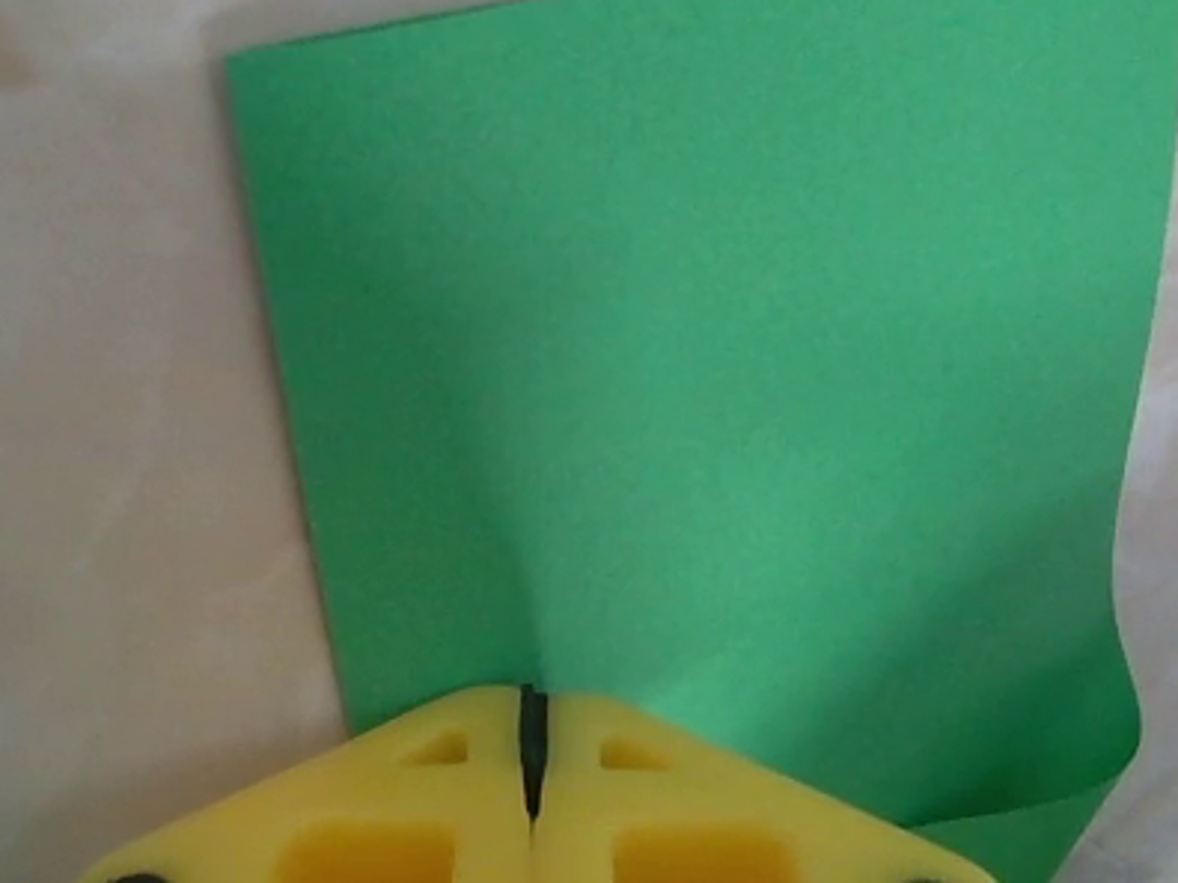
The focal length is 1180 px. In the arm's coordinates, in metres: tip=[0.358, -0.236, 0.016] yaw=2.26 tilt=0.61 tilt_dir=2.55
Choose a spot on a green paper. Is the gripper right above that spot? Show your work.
Green paper: pixel (712, 295)
Going straight down, the gripper lands at: (519, 740)
Gap right in the image ≈ 0.016 m
Gap up in the image ≈ 0.036 m
Image right, in the arm's axes = (cos(yaw), sin(yaw)) = (cos(2.26), sin(2.26)) = (-0.636, 0.772)
Image up, in the arm's axes = (-sin(yaw), cos(yaw)) = (-0.772, -0.636)
Move = gap right · image right + gap up · image up = 0.016 · (-0.636, 0.772) + 0.036 · (-0.772, -0.636) = (-0.038, -0.011) m
New position = tip + move = (0.358, -0.236) + (-0.038, -0.011) = (0.320, -0.247) m
Length of the move = √((-0.038)² + (-0.011)²) = 0.040 m
Lined up (within 0.02 m)? 0.040 ≥ 0.02, so no
